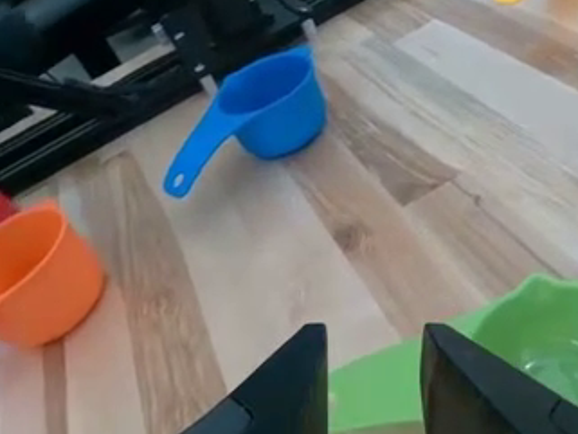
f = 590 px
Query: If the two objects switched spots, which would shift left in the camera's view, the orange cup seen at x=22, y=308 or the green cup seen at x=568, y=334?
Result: the green cup
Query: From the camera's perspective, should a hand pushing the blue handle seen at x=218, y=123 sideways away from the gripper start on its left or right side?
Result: right
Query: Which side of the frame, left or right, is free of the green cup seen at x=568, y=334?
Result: left
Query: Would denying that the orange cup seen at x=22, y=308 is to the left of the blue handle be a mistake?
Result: yes
